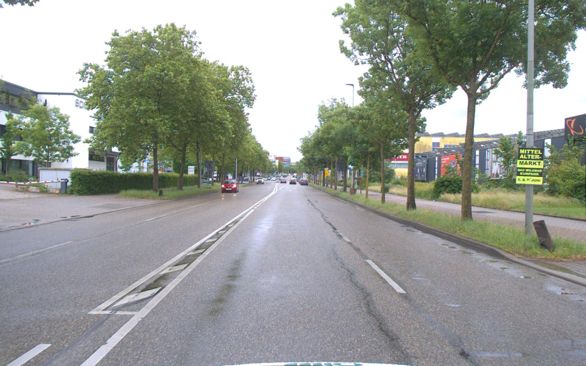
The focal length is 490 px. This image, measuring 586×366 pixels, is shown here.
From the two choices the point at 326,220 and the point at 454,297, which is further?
the point at 326,220

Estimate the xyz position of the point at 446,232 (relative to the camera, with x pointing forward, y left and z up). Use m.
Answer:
(15.33, -4.62, -1.57)

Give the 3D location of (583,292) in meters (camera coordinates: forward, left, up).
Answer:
(7.41, -4.29, -1.62)

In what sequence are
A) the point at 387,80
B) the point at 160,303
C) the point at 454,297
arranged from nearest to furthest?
the point at 160,303, the point at 454,297, the point at 387,80

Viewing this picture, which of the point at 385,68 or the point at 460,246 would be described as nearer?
the point at 460,246

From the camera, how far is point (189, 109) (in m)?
38.0

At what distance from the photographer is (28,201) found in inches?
1048

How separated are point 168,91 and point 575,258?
29832mm

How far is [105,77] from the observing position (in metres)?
36.1

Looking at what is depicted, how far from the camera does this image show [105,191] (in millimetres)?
38936

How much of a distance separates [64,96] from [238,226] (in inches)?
2163

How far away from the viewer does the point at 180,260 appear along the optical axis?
9.16m

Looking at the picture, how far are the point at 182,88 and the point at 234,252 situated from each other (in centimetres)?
2561

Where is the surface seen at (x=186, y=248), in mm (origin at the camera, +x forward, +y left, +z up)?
(10651, 2413, -1411)

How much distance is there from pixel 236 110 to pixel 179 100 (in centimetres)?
1048

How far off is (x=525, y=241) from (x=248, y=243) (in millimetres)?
6442

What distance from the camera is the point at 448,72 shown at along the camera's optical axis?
1705 cm

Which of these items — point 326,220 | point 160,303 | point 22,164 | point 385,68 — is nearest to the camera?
point 160,303

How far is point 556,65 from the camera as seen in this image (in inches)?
691

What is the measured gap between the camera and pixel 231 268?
8310 mm

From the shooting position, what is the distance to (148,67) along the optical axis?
3348 centimetres

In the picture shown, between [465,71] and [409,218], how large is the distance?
6.52m

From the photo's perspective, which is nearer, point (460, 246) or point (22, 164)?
point (460, 246)
